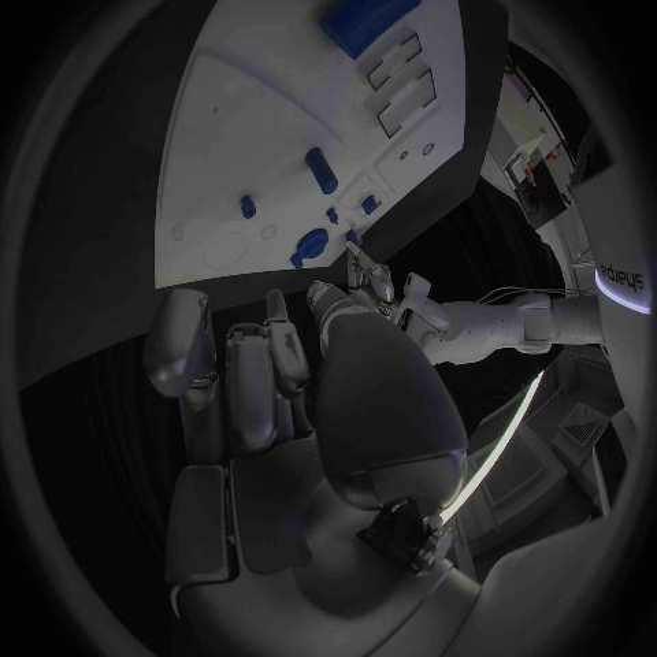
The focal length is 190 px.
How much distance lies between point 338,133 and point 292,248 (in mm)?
179

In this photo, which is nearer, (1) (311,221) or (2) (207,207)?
(2) (207,207)

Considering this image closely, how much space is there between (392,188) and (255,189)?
24.2 cm

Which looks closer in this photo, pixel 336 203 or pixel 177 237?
pixel 177 237

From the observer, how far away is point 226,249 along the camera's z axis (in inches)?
8.36

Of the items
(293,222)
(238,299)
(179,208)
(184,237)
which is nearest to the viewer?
(179,208)

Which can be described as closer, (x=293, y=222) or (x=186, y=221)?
(x=186, y=221)

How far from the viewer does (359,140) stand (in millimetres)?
163

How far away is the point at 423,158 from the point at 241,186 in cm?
27.5

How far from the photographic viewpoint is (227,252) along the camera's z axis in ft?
0.717

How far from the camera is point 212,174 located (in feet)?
0.359

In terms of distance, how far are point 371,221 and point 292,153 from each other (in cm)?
26.9

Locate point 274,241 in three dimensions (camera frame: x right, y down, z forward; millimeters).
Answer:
(-74, -103, 258)

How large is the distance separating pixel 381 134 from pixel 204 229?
21.7cm

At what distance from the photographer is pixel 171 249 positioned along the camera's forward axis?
0.505 ft

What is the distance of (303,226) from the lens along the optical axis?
0.261 m

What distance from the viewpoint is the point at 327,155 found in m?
0.153

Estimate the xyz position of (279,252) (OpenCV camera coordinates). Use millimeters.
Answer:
(-74, -102, 295)

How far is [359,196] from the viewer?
255 mm

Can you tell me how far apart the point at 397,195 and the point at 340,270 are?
28.0 cm

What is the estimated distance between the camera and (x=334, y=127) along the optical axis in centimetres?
13.8

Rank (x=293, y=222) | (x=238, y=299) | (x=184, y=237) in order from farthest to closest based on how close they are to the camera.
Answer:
1. (x=238, y=299)
2. (x=293, y=222)
3. (x=184, y=237)

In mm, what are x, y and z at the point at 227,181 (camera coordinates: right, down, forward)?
(-80, -98, 123)
